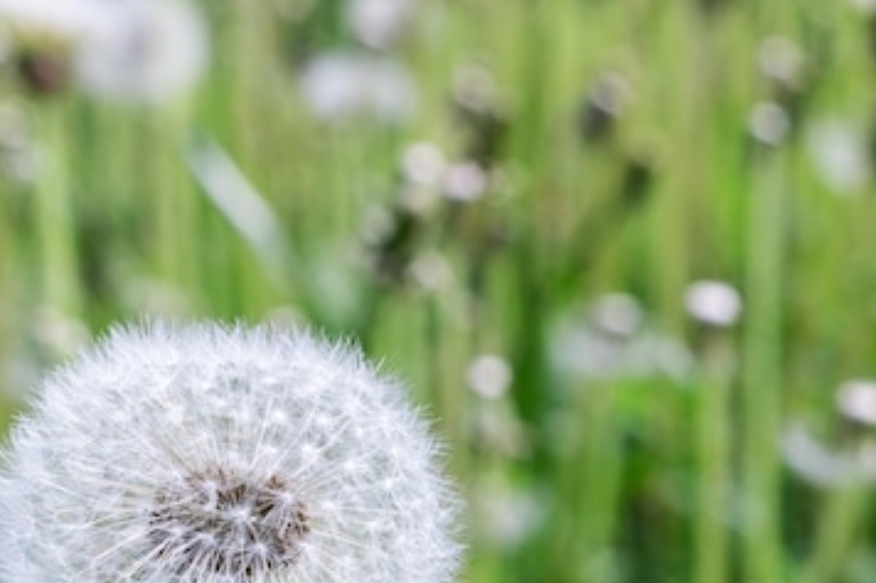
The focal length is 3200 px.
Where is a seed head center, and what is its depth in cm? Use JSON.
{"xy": [227, 525], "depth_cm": 34.2}
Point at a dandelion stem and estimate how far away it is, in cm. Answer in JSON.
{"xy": [712, 574], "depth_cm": 61.6}
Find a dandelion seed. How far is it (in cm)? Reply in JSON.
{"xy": [220, 522], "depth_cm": 34.2}
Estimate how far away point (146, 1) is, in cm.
76.7
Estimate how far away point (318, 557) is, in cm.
34.8
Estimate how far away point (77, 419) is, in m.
0.356
